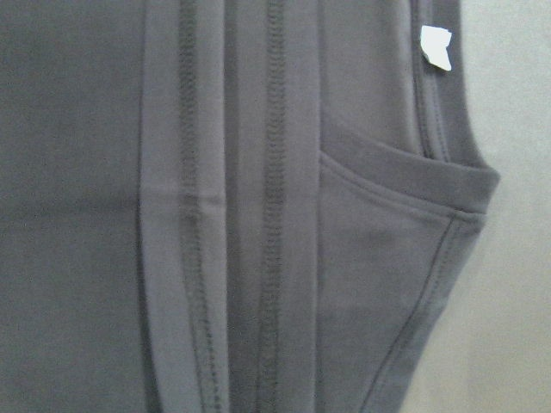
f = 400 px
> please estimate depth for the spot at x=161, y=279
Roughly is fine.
About 15 cm.
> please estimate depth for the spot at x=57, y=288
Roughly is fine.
About 15 cm.
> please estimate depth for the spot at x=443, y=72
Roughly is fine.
About 17 cm.
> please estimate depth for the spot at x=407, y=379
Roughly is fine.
About 16 cm.
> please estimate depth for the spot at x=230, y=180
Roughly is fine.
About 16 cm.
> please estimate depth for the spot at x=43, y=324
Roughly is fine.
About 14 cm.
